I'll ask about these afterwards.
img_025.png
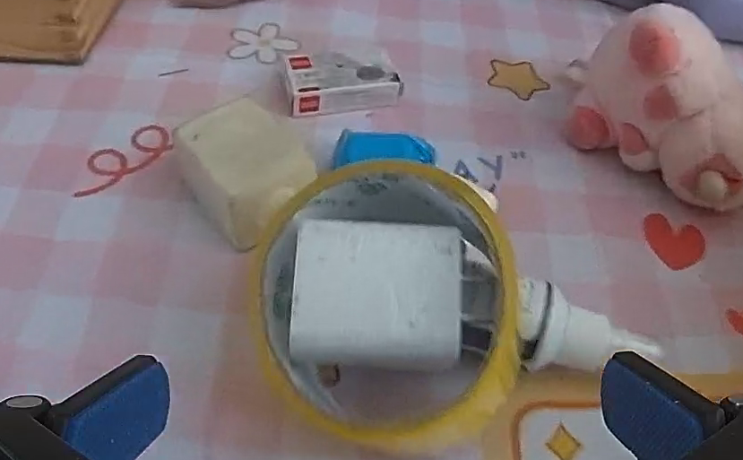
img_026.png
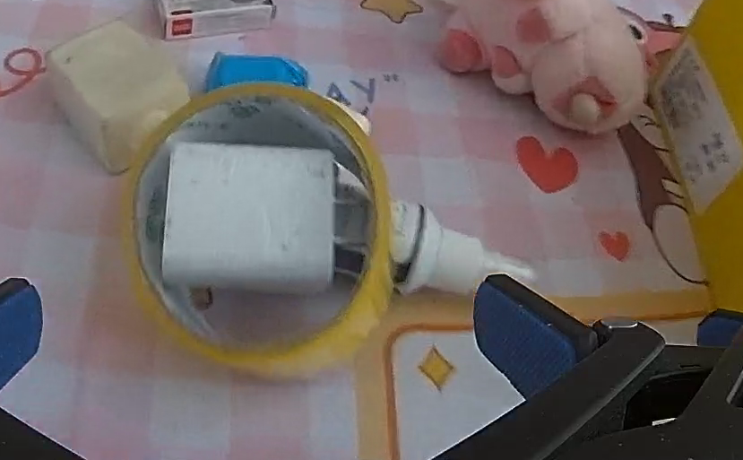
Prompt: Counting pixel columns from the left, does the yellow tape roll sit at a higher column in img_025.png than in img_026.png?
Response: yes

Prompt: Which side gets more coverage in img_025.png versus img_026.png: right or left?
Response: left

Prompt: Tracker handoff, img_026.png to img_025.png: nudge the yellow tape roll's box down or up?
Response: down

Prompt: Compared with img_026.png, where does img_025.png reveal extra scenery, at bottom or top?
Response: top

